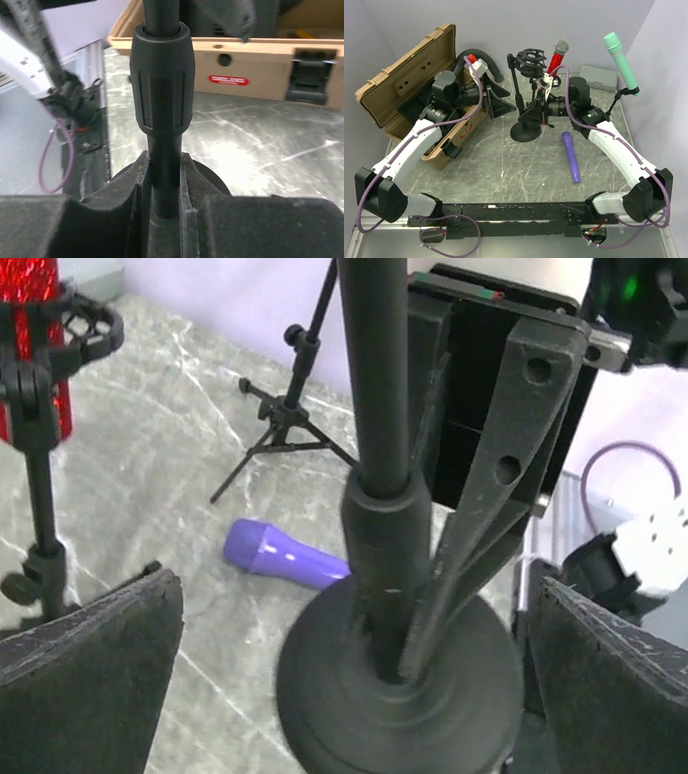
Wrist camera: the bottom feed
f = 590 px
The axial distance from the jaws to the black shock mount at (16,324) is 16.7 centimetres.
